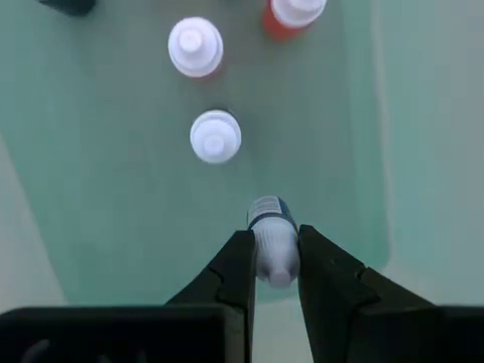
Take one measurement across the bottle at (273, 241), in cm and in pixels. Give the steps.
Physical size ≈ 1.2 cm
Edges: (257, 245), (298, 237)
Apparent size = √((298 − 257)² + (245 − 237)²) = 42 px
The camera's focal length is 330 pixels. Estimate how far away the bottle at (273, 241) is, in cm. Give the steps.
Distance from the camera = focal length × physical size / apparent size = 330 × 1.2 / 42 = 9.4 cm
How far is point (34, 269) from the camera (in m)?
0.159
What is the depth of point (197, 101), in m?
0.142
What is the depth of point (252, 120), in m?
0.145
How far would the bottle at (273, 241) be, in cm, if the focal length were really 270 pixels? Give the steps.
Distance from the camera = focal length × physical size / apparent size = 270 × 1.2 / 42 = 7.7 cm
